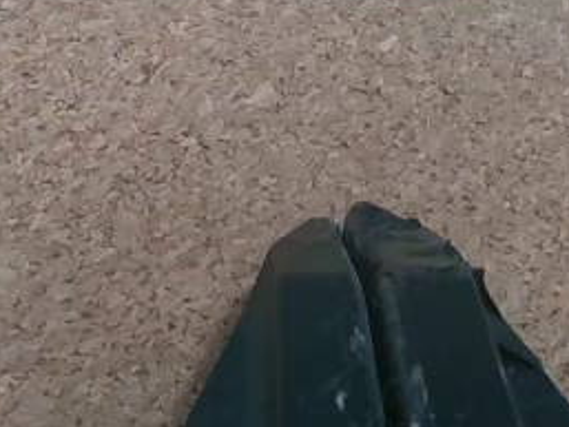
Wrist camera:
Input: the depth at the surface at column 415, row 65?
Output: ~13.7 centimeters
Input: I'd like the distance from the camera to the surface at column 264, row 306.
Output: ~7.9 centimeters
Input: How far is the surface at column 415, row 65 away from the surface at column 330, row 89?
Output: ~1.6 centimeters
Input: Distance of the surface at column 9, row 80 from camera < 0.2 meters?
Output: Yep
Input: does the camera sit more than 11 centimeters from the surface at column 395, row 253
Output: Nope
